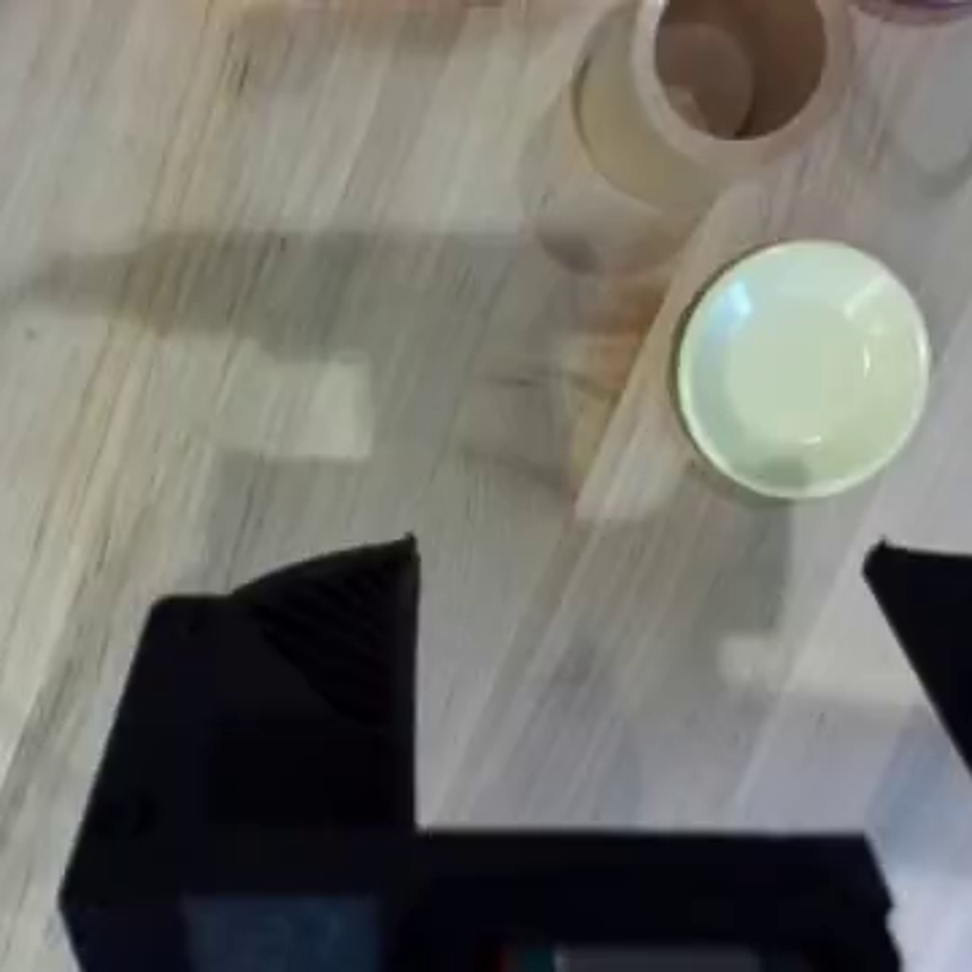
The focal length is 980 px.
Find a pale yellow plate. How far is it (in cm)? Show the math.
Pixel: (800, 382)
Edges: (801, 241), (801, 498)
Size in the image = 498 - 241 = 257 px
Physical size ~ 7.9 cm
Depth = focal length * physical size / size in the image = 980 * 7.9 / 257 = 30.1 cm
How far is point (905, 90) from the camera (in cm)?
30.7
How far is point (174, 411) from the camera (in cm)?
30.8
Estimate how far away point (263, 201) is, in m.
0.301
